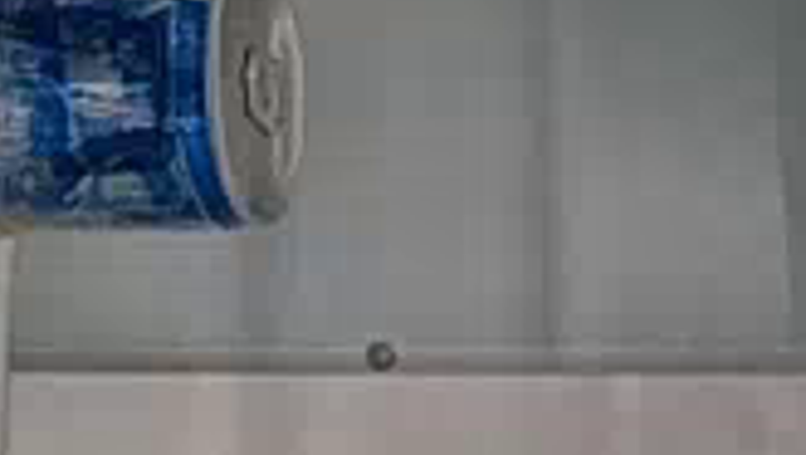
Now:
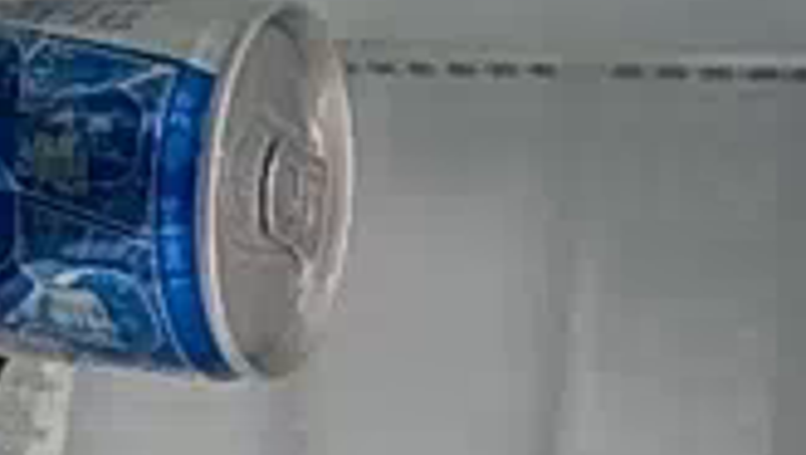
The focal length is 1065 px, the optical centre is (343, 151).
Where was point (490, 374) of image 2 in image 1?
[474, 102]
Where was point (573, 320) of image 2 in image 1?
[557, 33]
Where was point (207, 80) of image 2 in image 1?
moved
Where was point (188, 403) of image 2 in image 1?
hidden
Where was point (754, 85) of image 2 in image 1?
out of view
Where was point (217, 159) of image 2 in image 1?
moved
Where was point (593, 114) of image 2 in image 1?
out of view
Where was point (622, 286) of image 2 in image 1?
out of view
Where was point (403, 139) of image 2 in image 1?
out of view
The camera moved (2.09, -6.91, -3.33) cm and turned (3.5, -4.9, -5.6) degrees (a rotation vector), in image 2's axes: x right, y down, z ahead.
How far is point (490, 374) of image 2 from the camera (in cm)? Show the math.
In image 1: (474, 102)
Lens distortion: small
Corrected for the turn = (474, 102) rotated by (-3.5, 4.9, 5.6) degrees = (568, 184)
Shift in y = 184 - 374 = -190 px
Pixels from centre = 184 - 151 = 33 px
Depth = (focal length * move down - pixels from centre * move ahead) / shift = (1065 * (-6.91) - 33 * (-3.33)) / (-190) = (-7359.15 - (-109.89)) / (-190) = -7249.26 / (-190) = 38.2 cm
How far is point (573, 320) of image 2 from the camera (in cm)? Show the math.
In image 1: (557, 33)
Lens distortion: small
Corrected for the turn = (557, 33) rotated by (-3.5, 4.9, 5.6) degrees = (660, 123)
Shift in y = 123 - 320 = -197 px
Pixels from centre = 123 - 151 = -28 px
Depth = (focal length * move down - pixels from centre * move ahead) / shift = (1065 * (-6.91) - (-28) * (-3.33)) / (-197) = (-7359.15 - 93.24) / (-197) = -7452.39 / (-197) = 37.8 cm
